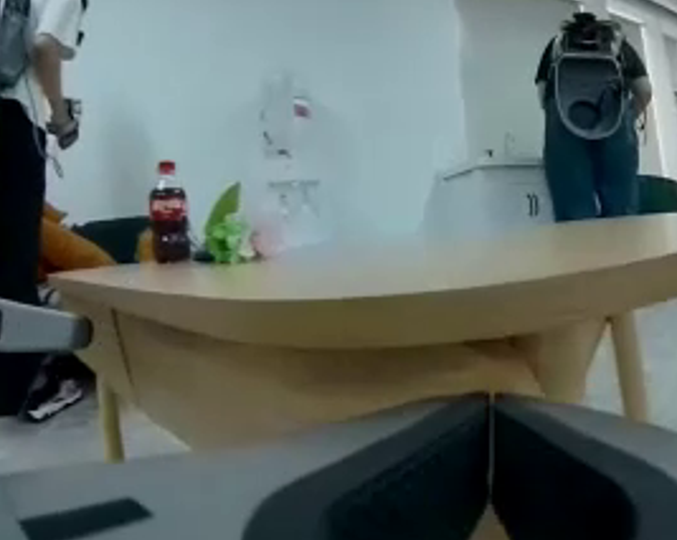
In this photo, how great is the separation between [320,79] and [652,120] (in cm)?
340.5

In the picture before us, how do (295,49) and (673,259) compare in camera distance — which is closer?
(673,259)

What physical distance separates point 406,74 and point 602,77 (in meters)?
1.277

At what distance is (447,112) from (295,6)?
1170 mm

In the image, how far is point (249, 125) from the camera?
2.134m

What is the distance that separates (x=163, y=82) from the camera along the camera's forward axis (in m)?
2.048

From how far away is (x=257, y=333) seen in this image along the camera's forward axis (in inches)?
4.94

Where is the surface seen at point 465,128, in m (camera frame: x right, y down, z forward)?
(0.796, -0.946, 2.339)

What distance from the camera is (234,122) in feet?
6.965

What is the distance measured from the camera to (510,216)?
1.872m

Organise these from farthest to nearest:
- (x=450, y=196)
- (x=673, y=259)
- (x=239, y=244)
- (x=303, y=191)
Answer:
1. (x=450, y=196)
2. (x=303, y=191)
3. (x=239, y=244)
4. (x=673, y=259)

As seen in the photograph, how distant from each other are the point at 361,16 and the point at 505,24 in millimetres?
1235

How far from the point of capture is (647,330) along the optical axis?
1.050 m

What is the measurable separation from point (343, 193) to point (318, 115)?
46.5 centimetres

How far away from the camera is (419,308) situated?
0.097 meters

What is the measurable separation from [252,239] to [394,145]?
6.690ft

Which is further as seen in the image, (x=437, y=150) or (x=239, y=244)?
(x=437, y=150)

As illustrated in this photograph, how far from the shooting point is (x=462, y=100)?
2.370 m

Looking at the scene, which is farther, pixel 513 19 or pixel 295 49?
pixel 513 19

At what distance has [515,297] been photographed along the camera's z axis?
0.089m

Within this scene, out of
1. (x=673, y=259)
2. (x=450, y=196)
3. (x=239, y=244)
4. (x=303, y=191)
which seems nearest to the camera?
(x=673, y=259)

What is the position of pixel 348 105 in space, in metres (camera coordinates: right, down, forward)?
(0.017, -0.964, 2.207)

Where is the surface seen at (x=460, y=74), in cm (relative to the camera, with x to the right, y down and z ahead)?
(75.2, -133.3, 231.4)
